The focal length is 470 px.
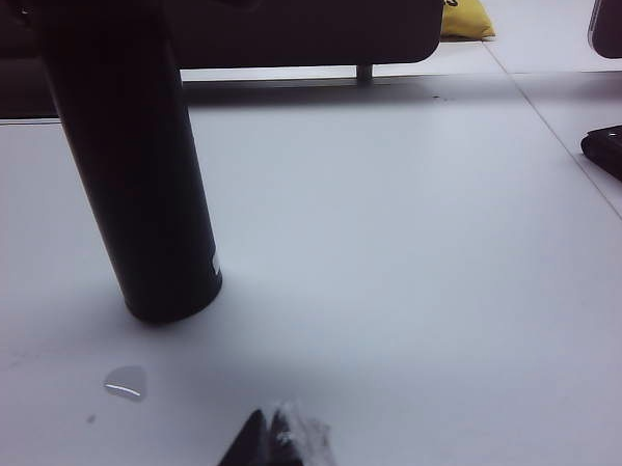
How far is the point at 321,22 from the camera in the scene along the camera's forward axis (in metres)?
0.64

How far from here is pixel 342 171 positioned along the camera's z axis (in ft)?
1.52

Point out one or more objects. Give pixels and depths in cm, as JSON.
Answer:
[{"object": "black thermos", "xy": [136, 168], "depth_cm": 24.5}]

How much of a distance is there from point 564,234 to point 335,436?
24.3 cm

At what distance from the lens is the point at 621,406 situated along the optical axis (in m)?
0.24

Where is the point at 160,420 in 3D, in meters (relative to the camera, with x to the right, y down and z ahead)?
(-0.078, 0.098, 0.247)

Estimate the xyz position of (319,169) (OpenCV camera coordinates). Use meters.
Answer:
(0.008, -0.063, 0.469)

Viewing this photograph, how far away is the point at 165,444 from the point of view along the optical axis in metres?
0.24

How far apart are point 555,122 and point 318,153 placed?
27.3 centimetres

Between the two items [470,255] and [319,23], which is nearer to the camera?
[470,255]

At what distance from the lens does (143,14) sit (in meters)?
0.21

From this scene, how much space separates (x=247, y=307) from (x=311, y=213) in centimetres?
12.1

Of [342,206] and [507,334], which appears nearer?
[507,334]

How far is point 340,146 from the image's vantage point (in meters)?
0.51

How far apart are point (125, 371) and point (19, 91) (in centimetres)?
61.2

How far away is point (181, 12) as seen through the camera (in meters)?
0.65

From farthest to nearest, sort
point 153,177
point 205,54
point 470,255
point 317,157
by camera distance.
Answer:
point 205,54 → point 317,157 → point 470,255 → point 153,177

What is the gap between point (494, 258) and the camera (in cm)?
34.3
